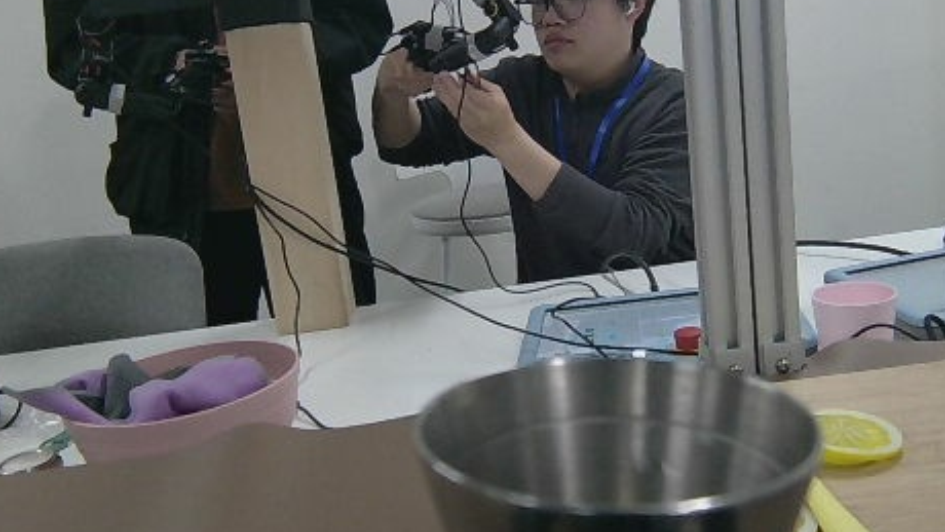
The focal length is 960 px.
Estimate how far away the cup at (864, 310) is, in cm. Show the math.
True size ≈ 7.1 cm
Opposite edges: (813, 317), (895, 307)
Size in the image = sqrt((895 - 813)^2 + (317 - 307)^2) = 83 px
Distance from the camera = focal length * true size / size in the image = 960 * 7.1 / 83 = 82.1 cm
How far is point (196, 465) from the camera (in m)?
0.626
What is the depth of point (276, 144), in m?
1.201
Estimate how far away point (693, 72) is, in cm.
60.8
